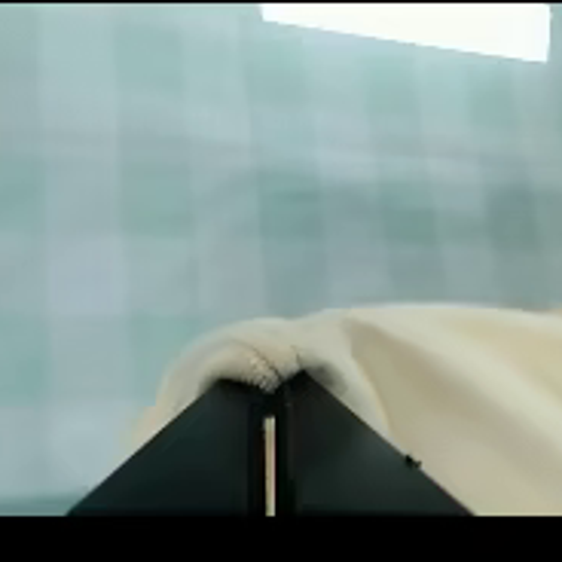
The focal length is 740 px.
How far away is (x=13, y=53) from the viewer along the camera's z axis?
1.267ft

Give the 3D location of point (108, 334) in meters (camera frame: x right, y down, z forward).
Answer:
(-0.087, 0.027, 0.371)

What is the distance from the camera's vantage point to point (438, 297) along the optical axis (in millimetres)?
446

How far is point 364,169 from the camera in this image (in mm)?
449

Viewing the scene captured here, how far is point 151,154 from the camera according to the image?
1.318ft

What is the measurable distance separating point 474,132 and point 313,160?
122 millimetres

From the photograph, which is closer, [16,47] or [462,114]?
[16,47]

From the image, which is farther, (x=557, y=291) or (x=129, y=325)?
(x=557, y=291)

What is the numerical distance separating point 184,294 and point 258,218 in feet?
0.206

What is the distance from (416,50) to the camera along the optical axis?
483 millimetres

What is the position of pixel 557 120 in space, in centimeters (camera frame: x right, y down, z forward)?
(19.4, -11.3, 51.5)

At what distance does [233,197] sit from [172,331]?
0.085 meters

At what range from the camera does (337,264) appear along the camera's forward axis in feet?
1.403

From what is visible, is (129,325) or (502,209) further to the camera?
(502,209)

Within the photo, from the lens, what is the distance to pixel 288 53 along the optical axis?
0.447 m

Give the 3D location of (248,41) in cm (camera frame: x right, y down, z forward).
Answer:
(-1.9, -14.4, 43.8)

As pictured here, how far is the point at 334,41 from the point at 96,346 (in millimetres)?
242

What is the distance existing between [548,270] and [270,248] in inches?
7.63

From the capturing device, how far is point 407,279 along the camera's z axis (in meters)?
0.442

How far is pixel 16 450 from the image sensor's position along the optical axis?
0.342m

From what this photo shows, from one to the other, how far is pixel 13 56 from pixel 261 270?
0.571 feet
